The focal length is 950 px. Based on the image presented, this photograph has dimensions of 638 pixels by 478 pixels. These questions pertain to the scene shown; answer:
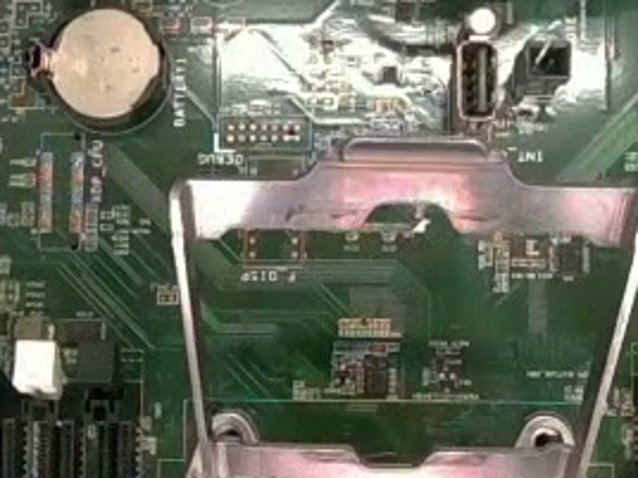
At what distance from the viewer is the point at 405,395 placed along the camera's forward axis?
0.17 metres

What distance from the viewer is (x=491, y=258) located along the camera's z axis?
16.8cm

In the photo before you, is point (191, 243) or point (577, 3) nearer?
point (191, 243)

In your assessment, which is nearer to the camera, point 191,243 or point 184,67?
point 191,243

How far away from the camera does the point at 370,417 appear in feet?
0.54

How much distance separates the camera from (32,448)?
162 millimetres

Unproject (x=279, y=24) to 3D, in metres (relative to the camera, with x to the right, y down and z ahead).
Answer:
(-0.007, -0.039, 0.176)

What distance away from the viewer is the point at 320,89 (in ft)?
0.57

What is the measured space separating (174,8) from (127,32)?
12 millimetres

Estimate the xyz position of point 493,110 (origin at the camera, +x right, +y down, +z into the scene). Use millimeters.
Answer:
(29, -21, 161)

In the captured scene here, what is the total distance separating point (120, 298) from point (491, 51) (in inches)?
3.05

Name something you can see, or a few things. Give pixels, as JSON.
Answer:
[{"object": "cpu cover", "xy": [408, 189]}]

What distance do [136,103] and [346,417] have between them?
0.217 ft

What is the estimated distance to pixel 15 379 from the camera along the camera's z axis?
150 mm

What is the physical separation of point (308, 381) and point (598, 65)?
78mm

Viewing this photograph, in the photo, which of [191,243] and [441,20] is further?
[441,20]

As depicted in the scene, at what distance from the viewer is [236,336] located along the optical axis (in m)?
0.17

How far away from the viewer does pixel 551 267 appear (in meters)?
0.17
